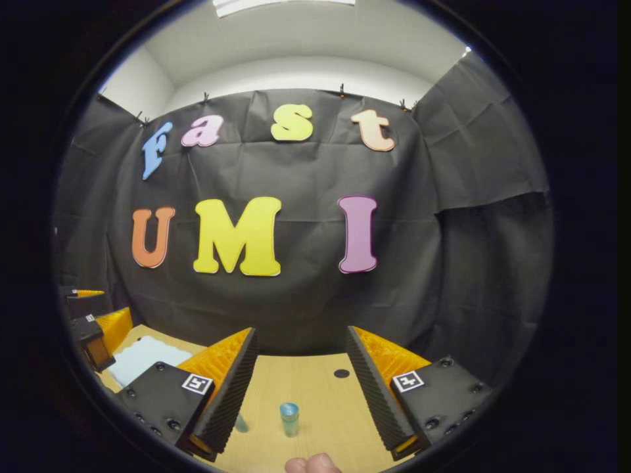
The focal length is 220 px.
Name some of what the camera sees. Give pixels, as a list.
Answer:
- small blue-capped skin care bottle (290,418)

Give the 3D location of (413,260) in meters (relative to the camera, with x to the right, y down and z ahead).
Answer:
(0.407, 0.103, 0.828)

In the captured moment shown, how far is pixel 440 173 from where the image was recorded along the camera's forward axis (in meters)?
0.873

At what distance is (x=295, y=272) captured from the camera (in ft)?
2.445

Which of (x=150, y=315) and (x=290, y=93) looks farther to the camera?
(x=290, y=93)

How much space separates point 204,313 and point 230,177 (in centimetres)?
62.7

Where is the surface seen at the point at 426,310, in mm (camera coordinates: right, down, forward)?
(496, 351, 809)

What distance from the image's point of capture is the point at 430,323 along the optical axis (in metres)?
0.812

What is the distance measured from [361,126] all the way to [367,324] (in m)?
0.994

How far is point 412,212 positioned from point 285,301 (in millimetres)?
660

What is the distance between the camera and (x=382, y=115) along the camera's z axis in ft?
3.076

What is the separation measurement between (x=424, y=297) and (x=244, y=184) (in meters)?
0.901

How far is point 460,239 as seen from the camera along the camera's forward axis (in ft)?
2.598

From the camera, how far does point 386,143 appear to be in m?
0.905

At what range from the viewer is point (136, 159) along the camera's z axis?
689 mm

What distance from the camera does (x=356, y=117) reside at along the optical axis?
907 mm

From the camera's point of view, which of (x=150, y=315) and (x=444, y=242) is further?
(x=444, y=242)
